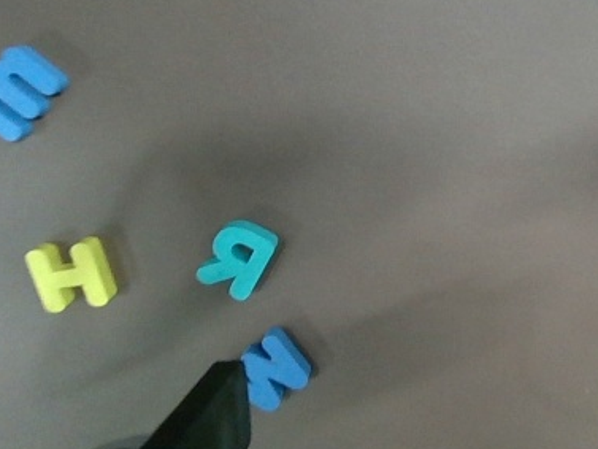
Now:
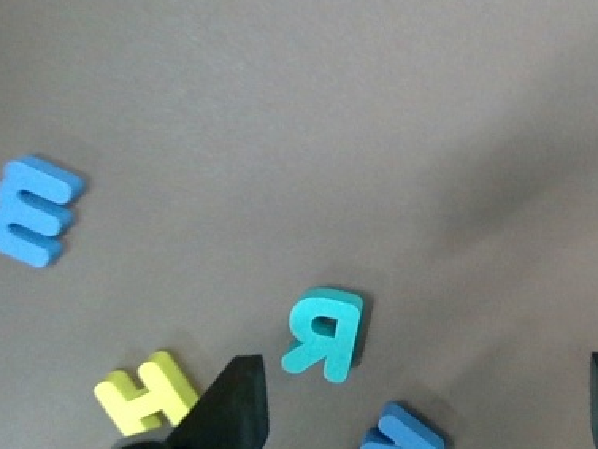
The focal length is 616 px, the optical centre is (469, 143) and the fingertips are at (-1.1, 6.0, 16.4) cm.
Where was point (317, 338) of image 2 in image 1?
[233, 260]
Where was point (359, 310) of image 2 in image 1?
[273, 246]
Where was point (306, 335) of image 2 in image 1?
[224, 256]
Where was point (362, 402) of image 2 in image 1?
[253, 320]
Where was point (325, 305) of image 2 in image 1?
[247, 236]
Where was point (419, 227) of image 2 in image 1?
[349, 189]
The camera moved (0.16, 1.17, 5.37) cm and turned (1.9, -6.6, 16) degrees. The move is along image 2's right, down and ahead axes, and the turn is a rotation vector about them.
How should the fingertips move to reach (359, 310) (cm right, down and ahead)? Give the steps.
Same point in image 1: (273, 246)
Lens distortion: small
With the camera's turn undone = (273, 246) rotated by (-1.9, 6.6, -16) degrees = (384, 303)
Shift in x = 384 − 359 = 25 px
Pixels from centre = 384 − 469 = -85 px
Depth = (focal length × move right − pixels from centre × move ahead) ÷ shift = (616 × 0.16 − (-85) × 5.37) ÷ 25 = (98.56 − (-456.45)) ÷ 25 = 555.01 ÷ 25 = 22.2 cm
Right of the camera = (x − centre x) × depth ÷ focal length = (359 − 469) × 22.2 ÷ 616 = -4.0 cm
Down from the camera = (y − centre y) × depth ÷ focal length = (310 − 143) × 22.2 ÷ 616 = 6.0 cm
Offset = (right, down, depth) − fingertips = (-4.0, 6.0, 22.2) − (-1.1, 6.0, 16.4) = (-2.9, 0.0, 5.8) cm
Between the fingers? no
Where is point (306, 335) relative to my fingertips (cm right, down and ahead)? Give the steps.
Same point in image 1: (224, 256)
Lens distortion: small
With the camera's turn undone = (224, 256) rotated by (-1.9, 6.6, -16) degrees = (342, 325)
Shift in x = 342 − 306 = 36 px
Pixels from centre = 342 − 469 = -127 px
Depth = (focal length × move right − pixels from centre × move ahead) ÷ shift = (616 × 0.16 − (-127) × 5.37) ÷ 36 = (98.56 − (-681.99)) ÷ 36 = 780.55 ÷ 36 = 21.7 cm
Right of the camera = (x − centre x) × depth ÷ focal length = (306 − 469) × 21.7 ÷ 616 = -5.7 cm
Down from the camera = (y − centre y) × depth ÷ focal length = (335 − 143) × 21.7 ÷ 616 = 6.8 cm
Offset = (right, down, depth) − fingertips = (-5.7, 6.8, 21.7) − (-1.1, 6.0, 16.4) = (-4.6, 0.8, 5.3) cm
Between the fingers? no
